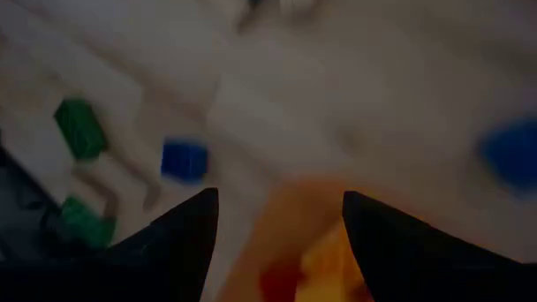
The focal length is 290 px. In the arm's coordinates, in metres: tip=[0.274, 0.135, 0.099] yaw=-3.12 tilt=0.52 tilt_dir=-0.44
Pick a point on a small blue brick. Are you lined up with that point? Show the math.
Small blue brick: at (185, 154)
Spot straight below the gripper: (342, 157)
Gap right in the picture ≈ -0.122 m
Gap up in the picture ≈ -0.003 m
Picture right, in the arm's axes = (cos(yaw), sin(yaw)) = (cos(-3.12), sin(-3.12)) = (-1.000, -0.022)
Picture up, in the arm's axes = (-sin(yaw), cos(yaw)) = (0.022, -1.000)
Move = gap right × picture right + gap up × picture up = -0.122 × (-1.000, -0.022) + (-0.003) × (0.022, -1.000) = (0.122, 0.006) m
New position = tip + move = (0.274, 0.135) + (0.122, 0.006) = (0.396, 0.141) m
Distance to move = √(0.122² + 0.006²) = 0.122 m
Lined up (within 0.02 m)? 0.122 ≥ 0.02, so no
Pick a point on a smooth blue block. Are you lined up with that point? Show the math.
Smooth blue block: at (508, 147)
Spot straight below the gripper: (342, 157)
Gap right in the picture ≈ 0.088 m
Gap up in the picture ≈ 0.013 m
Picture right, in the arm's axes = (cos(yaw), sin(yaw)) = (cos(-3.12), sin(-3.12)) = (-1.000, -0.022)
Picture up, in the arm's axes = (-sin(yaw), cos(yaw)) = (0.022, -1.000)
Move = gap right × picture right + gap up × picture up = 0.088 × (-1.000, -0.022) + 0.013 × (0.022, -1.000) = (-0.088, -0.015) m
New position = tip + move = (0.274, 0.135) + (-0.088, -0.015) = (0.186, 0.120) m
Distance to move = √((-0.088)² + (-0.015)²) = 0.089 m
Lined up (within 0.02 m)? 0.089 ≥ 0.02, so no
